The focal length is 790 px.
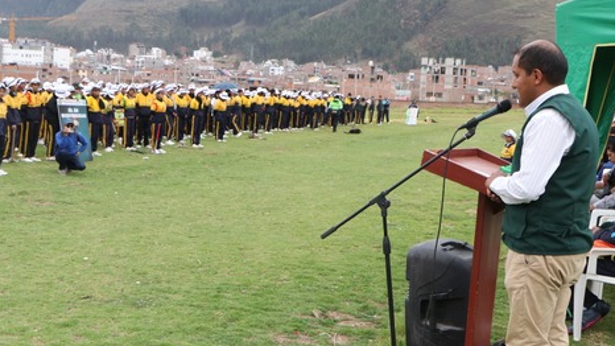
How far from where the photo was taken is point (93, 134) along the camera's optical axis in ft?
62.5

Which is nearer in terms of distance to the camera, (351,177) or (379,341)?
(379,341)

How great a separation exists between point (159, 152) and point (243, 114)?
34.7 feet

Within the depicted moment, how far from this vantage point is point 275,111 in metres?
33.8

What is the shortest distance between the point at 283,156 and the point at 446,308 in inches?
635

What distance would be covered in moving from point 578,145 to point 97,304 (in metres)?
4.16

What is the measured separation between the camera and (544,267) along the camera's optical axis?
3.81 m

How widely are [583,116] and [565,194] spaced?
14.6 inches

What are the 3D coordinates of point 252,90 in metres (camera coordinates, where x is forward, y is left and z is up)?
(31.71, 2.21, 3.32)

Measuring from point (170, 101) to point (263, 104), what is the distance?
8730mm

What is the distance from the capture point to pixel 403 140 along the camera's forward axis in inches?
1207

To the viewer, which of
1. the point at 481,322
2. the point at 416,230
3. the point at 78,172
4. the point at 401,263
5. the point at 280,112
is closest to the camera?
the point at 481,322

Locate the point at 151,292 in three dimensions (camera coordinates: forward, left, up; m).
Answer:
(6.82, 1.36, -1.04)

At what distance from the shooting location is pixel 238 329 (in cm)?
592

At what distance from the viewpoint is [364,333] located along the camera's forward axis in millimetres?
6094

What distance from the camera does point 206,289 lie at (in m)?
7.00

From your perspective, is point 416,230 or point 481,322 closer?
point 481,322

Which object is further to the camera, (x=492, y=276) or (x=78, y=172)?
(x=78, y=172)

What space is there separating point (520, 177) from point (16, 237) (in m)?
6.81

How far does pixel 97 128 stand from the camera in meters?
19.2

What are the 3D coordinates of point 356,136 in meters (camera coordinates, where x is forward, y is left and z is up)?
(32.29, -2.01, 1.48)

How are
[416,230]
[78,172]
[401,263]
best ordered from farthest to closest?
[78,172], [416,230], [401,263]

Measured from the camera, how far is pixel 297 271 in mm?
7900
